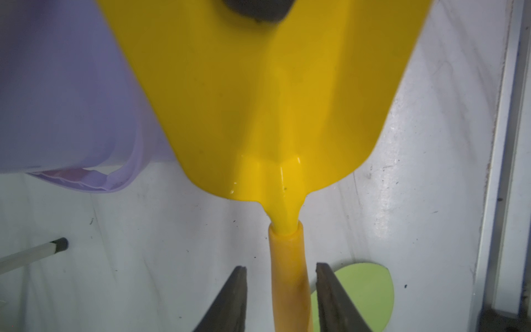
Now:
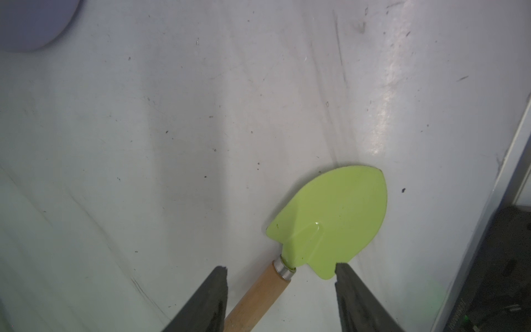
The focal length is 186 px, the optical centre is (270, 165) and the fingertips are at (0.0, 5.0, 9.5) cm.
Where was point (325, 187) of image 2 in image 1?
[346, 277]
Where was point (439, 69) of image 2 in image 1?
[419, 205]
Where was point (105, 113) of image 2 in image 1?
[193, 203]
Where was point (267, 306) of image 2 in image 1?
out of view
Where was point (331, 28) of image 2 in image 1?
[350, 174]
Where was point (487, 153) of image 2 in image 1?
[461, 264]
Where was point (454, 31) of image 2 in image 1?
[425, 185]
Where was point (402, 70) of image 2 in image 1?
[395, 202]
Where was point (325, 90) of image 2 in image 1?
[346, 208]
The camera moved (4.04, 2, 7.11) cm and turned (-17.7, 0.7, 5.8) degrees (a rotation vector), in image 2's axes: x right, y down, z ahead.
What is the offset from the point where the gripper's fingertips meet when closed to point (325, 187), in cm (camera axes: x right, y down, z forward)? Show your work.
In image 1: (346, 277)
Lens distortion: small
Without the rotation = (346, 277) rotated by (17.7, -0.7, -5.8) degrees = (342, 202)
Disparity in x = 342 − 325 = 17 px
Pixels from centre = 342 − 270 = 72 px
Depth = (focal length × move right − pixels from centre × move ahead) / disparity = (186 × 4.04 − 72 × 7.11) / 17 = (751.44 − 511.92) / 17 = 239.52 / 17 = 14.1 cm
Right of the camera = (x − centre x) × depth / focal length = (325 − 270) × 14.1 / 186 = 4.2 cm
Down from the camera = (y − centre y) × depth / focal length = (187 − 165) × 14.1 / 186 = 1.7 cm
Offset = (right, down, depth) − fingertips = (4.2, 1.7, 14.1) − (0.0, 5.0, 9.5) = (4.2, -3.3, 4.6) cm
Between the fingers? no
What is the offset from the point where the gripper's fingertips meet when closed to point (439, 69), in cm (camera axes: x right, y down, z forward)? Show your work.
In image 1: (419, 205)
Lens distortion: small, but non-square pixels can throw off triangulation
Depth by eye ≈ 11.5 cm
Right of the camera ≈ 10.4 cm
Down from the camera ≈ -5.6 cm
Offset = (right, down, depth) − fingertips = (10.4, -5.6, 11.5) − (0.0, 5.0, 9.5) = (10.4, -10.6, 2.0) cm
Between the fingers? no
